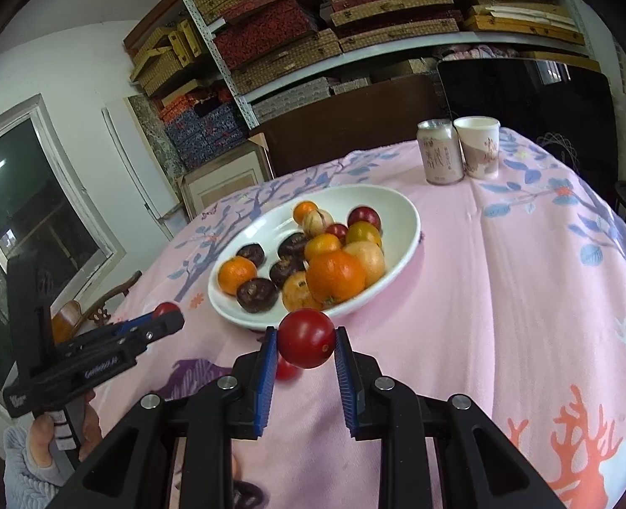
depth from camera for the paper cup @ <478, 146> 28.2 centimetres
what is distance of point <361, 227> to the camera 25.3 centimetres
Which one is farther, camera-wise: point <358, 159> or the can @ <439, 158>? Point <358, 159>
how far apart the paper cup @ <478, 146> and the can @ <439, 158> 6.3 centimetres
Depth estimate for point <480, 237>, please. 23.0 centimetres
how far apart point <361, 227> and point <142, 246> 140.2 centimetres
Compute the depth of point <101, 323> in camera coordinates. 82.3 centimetres
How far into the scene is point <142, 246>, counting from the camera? 122.6 centimetres
